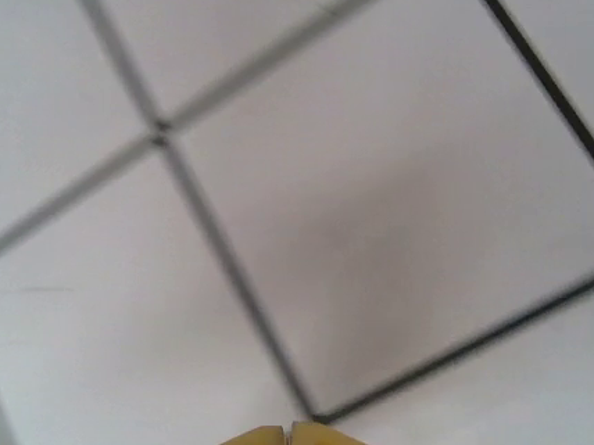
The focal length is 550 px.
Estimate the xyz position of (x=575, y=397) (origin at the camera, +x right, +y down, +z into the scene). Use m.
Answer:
(0.071, 0.044, 0.139)

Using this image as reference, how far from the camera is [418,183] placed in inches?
6.02

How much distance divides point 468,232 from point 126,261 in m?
0.10

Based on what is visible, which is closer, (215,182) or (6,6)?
(215,182)

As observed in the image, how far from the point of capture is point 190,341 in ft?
0.54

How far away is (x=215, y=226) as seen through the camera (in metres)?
0.17

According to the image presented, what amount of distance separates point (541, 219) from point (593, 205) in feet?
0.04

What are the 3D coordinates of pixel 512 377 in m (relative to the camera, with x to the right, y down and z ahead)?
(0.056, 0.041, 0.142)

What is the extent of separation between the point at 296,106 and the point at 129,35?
0.06m

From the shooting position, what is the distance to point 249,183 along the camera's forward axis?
0.538 feet

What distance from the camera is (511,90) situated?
0.492ft

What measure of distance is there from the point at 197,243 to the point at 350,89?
0.06 metres

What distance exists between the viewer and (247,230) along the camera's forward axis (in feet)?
0.53

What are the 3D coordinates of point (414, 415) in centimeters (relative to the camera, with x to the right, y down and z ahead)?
(3.2, 5.2, 14.7)

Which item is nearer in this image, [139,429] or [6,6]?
[139,429]

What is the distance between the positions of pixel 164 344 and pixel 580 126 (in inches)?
5.18

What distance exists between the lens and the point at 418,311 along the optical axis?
0.15 meters

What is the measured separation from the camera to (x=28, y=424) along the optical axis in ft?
0.57

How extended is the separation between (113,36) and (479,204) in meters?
0.13

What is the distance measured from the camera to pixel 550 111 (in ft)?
0.48
